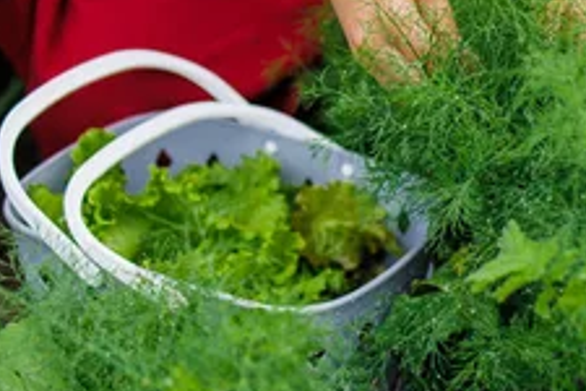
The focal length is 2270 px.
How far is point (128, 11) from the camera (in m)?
1.63
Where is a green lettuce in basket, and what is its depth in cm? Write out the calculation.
Location: (235, 228)
Edge pixels: (29, 191), (397, 254)
Size in pixels = √((397 - 29)² + (254 - 191)²) = 373 px
Actual size ≈ 24.0 cm
Distance = focal length × actual size / size in pixels = 2270 × 24.0 / 373 = 146.1 cm
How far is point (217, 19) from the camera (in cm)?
163.2
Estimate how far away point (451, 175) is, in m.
1.34
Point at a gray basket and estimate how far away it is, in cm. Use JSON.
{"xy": [178, 149], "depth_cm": 156.3}
